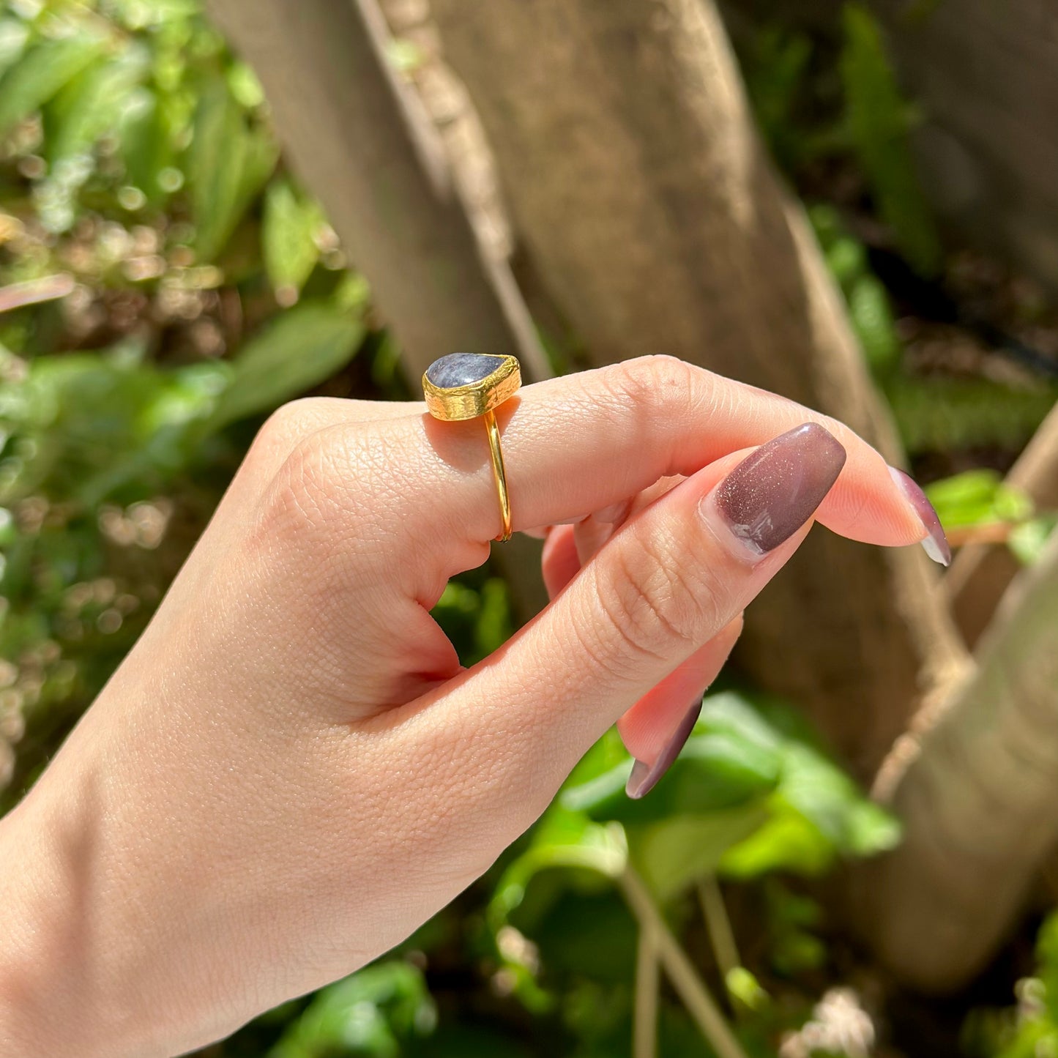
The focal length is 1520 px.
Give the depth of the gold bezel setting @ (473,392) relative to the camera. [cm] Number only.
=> 20.8
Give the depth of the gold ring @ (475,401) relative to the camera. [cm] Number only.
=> 20.9
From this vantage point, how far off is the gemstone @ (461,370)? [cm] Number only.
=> 21.0
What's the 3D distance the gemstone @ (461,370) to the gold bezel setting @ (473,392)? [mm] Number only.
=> 4
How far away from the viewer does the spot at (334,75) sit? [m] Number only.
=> 0.290
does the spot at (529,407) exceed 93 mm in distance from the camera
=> Yes.
